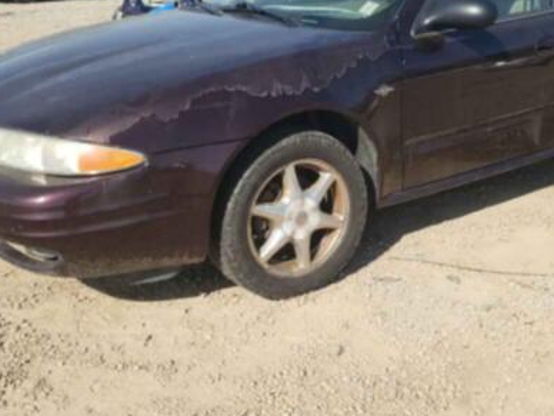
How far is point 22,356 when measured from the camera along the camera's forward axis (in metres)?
3.02

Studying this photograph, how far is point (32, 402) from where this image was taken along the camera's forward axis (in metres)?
2.75

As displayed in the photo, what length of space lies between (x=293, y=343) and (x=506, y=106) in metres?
1.66

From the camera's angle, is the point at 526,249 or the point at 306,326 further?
the point at 526,249

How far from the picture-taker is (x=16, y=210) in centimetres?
276

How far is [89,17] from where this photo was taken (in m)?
12.8

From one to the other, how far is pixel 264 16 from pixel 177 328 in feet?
5.07

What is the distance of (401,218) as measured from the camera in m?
4.18

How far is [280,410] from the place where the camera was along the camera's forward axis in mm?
2660

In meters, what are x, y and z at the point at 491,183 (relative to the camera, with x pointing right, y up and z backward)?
(1.33, 0.15, -4.65)

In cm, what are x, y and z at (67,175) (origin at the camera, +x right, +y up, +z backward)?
(-74, 12, -275)

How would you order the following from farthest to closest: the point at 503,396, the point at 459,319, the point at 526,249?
the point at 526,249, the point at 459,319, the point at 503,396

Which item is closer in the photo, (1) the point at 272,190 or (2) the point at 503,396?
(2) the point at 503,396

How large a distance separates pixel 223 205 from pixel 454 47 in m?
1.33

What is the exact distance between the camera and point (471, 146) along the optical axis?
145 inches

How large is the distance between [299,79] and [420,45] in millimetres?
650

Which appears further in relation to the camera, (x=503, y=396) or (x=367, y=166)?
(x=367, y=166)

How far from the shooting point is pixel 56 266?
9.58ft

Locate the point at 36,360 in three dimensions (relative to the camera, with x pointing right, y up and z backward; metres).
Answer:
(-0.91, -0.58, -2.99)

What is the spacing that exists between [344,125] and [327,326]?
0.89 meters

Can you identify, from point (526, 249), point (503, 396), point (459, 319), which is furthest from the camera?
point (526, 249)

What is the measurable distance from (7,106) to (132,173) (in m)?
0.62

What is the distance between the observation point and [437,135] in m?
3.53
